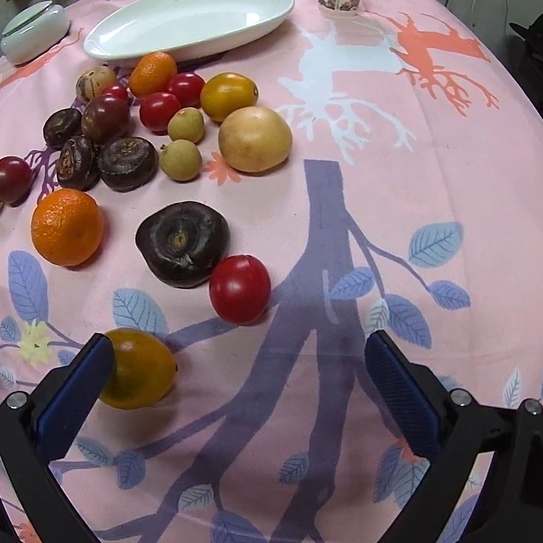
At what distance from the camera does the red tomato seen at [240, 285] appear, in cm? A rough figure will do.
14 cm.
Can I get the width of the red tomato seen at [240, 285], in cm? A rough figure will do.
3 cm.
